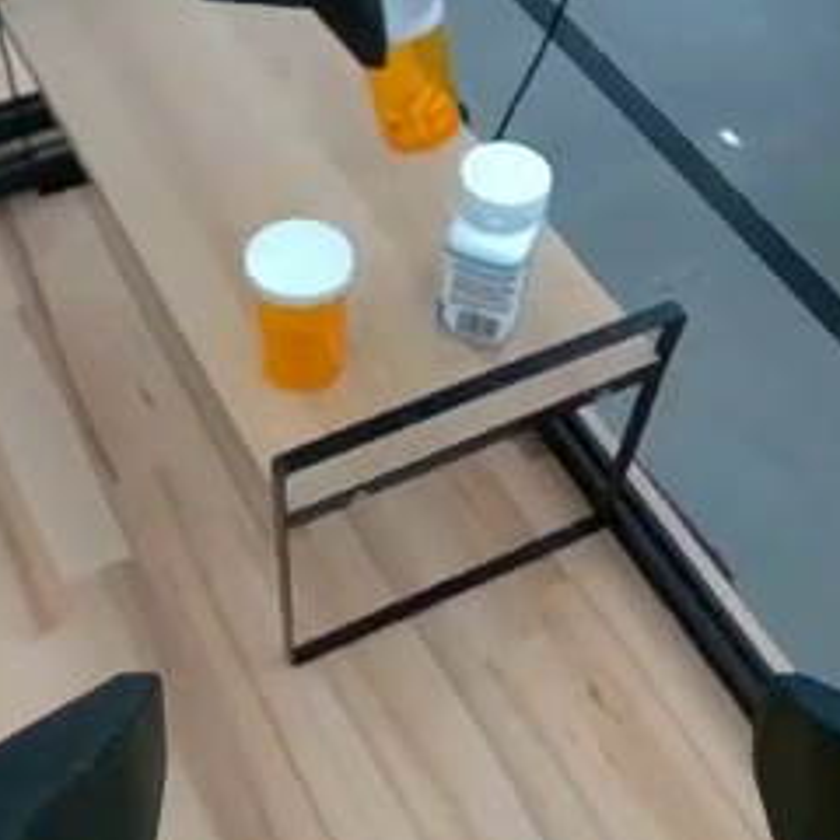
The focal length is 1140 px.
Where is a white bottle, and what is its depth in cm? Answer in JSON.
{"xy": [495, 232], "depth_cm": 48.4}
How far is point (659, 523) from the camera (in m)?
0.65
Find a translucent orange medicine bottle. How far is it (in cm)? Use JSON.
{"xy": [418, 99], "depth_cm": 51.6}
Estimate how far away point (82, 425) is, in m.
0.69
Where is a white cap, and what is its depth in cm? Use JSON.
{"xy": [299, 267], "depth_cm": 47.2}
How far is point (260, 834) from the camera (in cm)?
56.0
